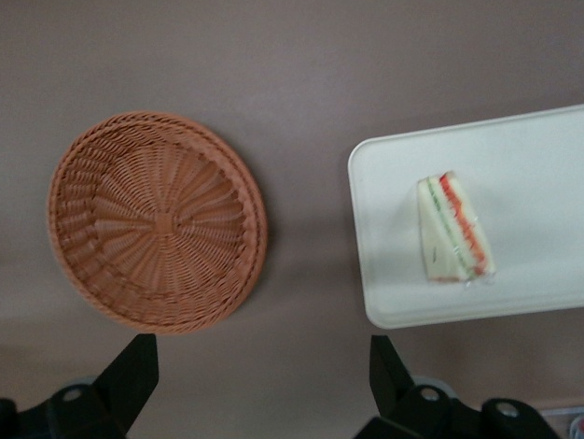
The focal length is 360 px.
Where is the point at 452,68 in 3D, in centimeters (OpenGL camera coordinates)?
(20.2, 18.9, -45.4)

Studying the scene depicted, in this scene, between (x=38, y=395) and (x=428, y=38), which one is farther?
(x=38, y=395)

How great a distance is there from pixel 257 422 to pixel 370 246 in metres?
0.338

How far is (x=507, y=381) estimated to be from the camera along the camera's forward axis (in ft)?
1.722

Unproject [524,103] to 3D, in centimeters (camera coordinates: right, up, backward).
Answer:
(29.4, 14.7, -45.4)

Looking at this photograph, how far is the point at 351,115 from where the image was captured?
47.4 centimetres

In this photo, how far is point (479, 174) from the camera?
0.474 m

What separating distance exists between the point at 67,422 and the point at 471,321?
534 mm

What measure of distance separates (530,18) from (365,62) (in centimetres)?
20.1

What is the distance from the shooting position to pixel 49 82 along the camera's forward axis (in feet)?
1.627

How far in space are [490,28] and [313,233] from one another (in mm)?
336

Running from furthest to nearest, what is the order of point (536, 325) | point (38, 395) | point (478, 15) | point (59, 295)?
point (38, 395), point (59, 295), point (536, 325), point (478, 15)

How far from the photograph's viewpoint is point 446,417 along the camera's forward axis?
0.095 m

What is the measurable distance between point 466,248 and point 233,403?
0.420m

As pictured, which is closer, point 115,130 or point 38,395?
point 115,130

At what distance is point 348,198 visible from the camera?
494 millimetres

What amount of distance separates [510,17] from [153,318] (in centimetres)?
60.1

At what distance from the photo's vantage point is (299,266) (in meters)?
0.516

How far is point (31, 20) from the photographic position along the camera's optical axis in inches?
19.01

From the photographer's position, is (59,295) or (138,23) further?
(59,295)

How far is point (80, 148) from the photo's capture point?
451 mm

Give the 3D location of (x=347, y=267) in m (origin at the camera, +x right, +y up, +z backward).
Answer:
(0.079, -0.068, -0.512)

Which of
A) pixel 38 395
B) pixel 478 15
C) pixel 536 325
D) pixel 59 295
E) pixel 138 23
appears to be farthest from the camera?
pixel 38 395
